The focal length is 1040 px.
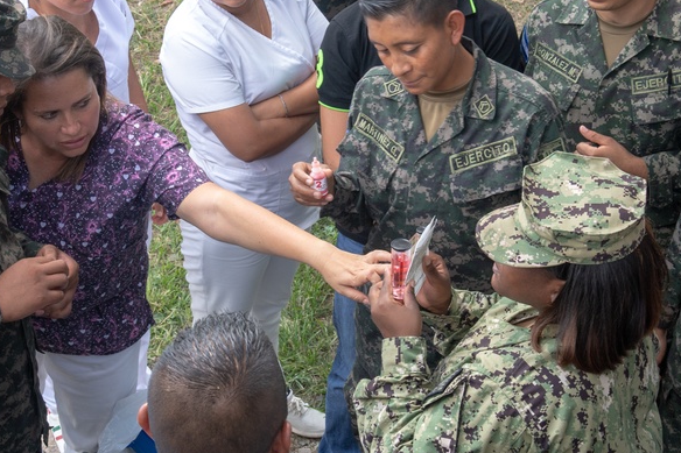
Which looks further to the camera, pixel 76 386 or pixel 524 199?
pixel 76 386

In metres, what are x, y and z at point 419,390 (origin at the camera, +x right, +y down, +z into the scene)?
(0.20, 0.42, 2.67)

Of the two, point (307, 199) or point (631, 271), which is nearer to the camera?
point (631, 271)

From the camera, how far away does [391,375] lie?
272cm

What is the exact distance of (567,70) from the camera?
4.10 metres

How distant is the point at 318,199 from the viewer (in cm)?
360

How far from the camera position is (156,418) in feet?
6.81

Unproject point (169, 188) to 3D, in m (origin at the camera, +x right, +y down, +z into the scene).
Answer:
(-0.57, -0.13, 3.44)

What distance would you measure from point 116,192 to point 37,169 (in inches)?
10.9

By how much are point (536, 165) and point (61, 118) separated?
1527 millimetres

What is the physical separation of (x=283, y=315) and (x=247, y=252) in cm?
123

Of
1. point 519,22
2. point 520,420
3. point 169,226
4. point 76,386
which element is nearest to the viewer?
point 520,420

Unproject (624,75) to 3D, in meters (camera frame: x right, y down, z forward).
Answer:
(1.07, -0.57, 3.97)

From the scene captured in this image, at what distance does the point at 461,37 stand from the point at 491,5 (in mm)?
629

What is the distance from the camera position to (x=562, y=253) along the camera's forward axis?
2428 mm

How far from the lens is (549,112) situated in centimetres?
355

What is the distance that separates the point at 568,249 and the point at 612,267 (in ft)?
0.37

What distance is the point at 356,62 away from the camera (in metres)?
4.05

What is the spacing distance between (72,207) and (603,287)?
183 centimetres

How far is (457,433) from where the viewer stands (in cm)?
248

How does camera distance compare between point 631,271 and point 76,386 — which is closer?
point 631,271

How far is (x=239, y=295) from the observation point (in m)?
4.56

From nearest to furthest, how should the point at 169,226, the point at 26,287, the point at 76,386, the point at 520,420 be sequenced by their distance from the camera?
the point at 520,420 < the point at 26,287 < the point at 76,386 < the point at 169,226
